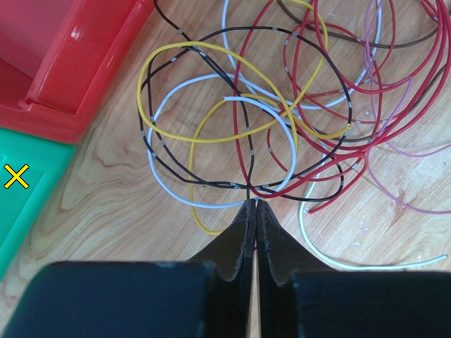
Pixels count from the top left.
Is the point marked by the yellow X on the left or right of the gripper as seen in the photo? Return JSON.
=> {"estimate": "left"}
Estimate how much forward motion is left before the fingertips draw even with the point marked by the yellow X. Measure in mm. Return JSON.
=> {"estimate_mm": 7}
